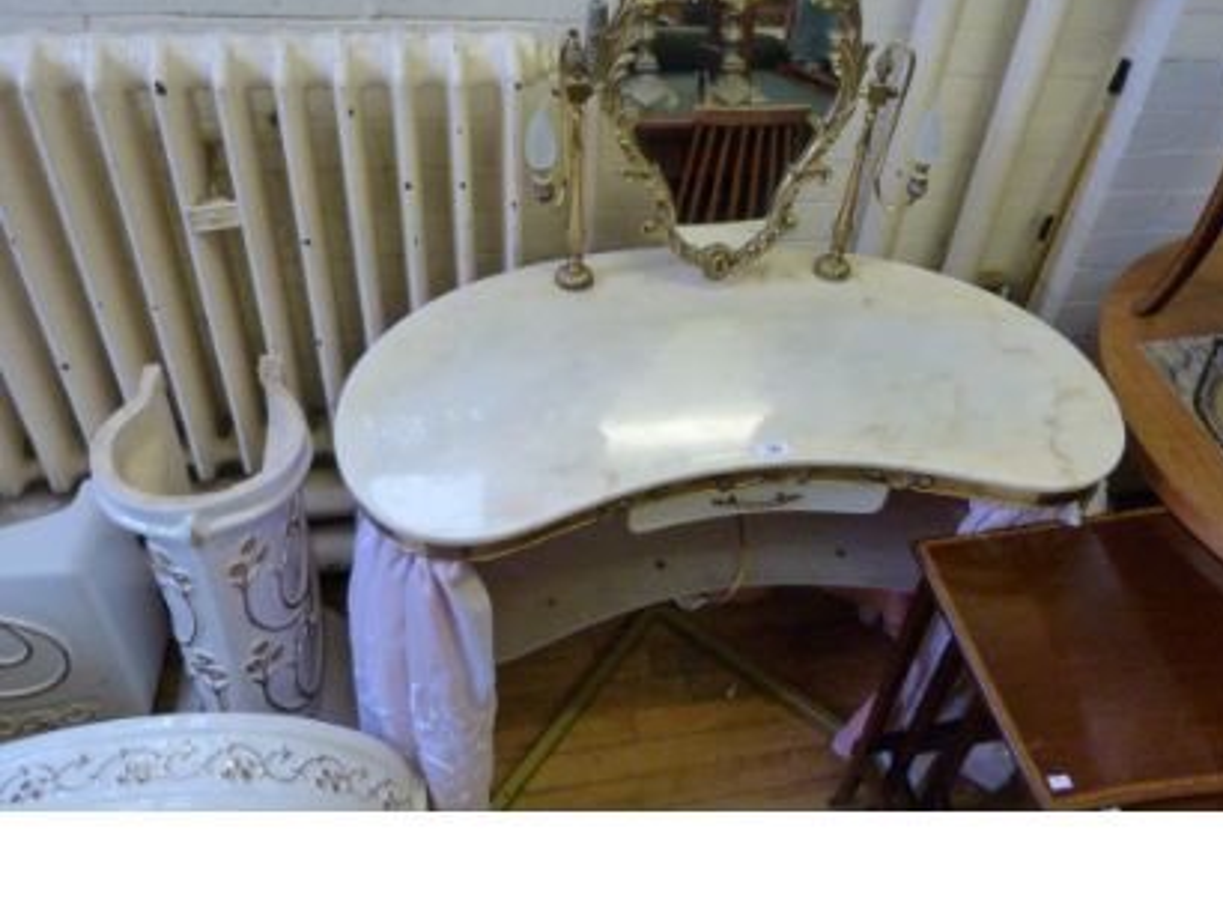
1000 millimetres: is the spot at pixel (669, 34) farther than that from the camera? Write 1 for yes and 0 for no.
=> 1
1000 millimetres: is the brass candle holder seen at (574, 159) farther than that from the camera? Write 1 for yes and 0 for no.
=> 1
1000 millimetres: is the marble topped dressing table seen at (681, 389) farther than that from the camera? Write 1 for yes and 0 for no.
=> 1
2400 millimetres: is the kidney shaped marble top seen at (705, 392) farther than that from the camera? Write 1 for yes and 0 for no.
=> 0
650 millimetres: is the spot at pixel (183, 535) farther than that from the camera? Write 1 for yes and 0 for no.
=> 1
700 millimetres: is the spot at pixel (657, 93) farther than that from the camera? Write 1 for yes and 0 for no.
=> 1
